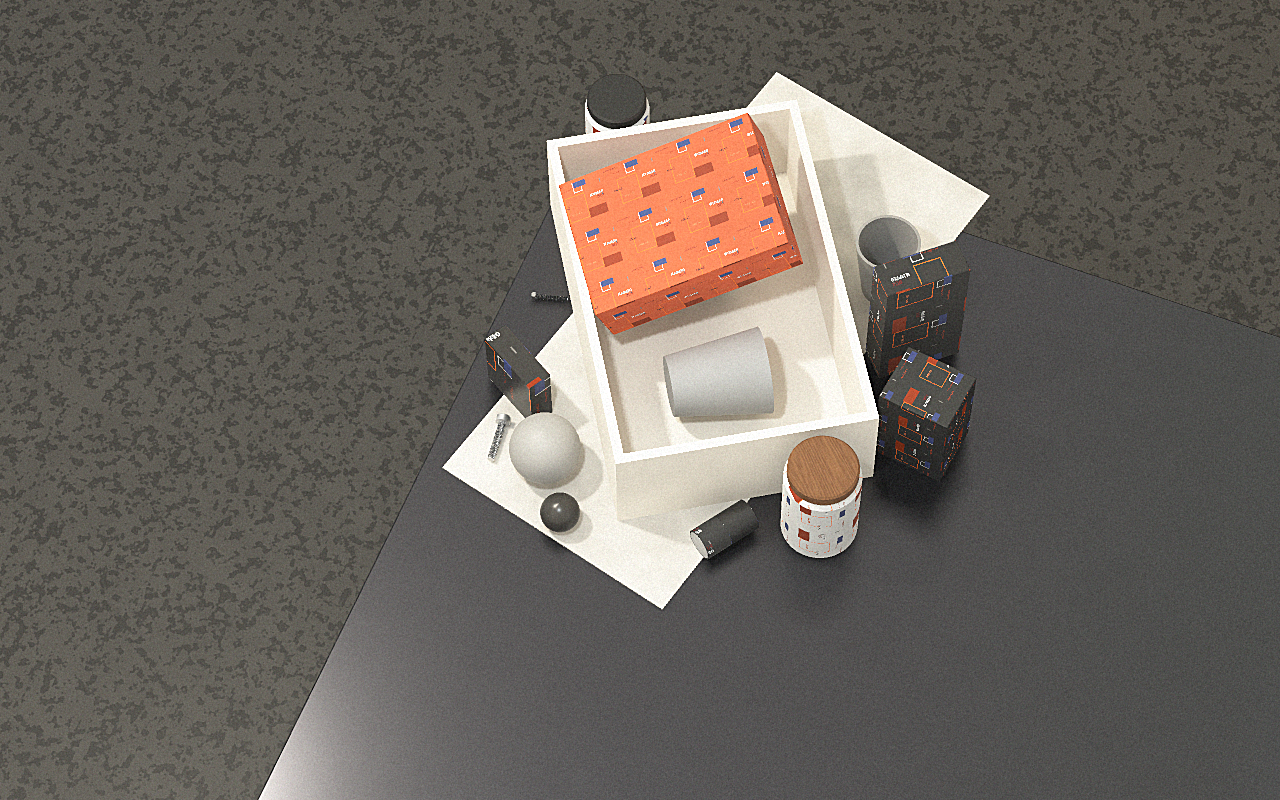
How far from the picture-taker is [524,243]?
440.7 centimetres

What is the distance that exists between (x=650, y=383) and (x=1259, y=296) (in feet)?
3.959

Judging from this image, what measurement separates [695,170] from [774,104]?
152mm

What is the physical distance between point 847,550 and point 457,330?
3.625 ft

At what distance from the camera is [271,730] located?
4.074 metres

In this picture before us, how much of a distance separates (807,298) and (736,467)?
0.833ft

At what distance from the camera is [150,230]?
442.2 cm

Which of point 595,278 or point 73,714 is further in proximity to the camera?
point 73,714

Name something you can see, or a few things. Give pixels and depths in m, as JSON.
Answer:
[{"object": "jar", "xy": [821, 497], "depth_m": 3.246}]

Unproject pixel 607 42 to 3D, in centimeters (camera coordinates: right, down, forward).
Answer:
(-4.4, -48.0, 456.1)

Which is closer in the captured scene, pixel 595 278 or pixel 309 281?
pixel 595 278

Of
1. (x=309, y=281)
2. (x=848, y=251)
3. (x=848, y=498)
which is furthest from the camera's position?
(x=309, y=281)

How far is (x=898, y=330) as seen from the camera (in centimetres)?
337.7

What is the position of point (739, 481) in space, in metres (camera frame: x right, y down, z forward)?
(0.098, 0.080, 3.351)

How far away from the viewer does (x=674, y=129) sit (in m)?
3.462

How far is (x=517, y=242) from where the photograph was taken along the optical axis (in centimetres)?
440.8

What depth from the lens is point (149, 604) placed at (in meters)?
4.158

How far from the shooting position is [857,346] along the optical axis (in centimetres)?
333.1
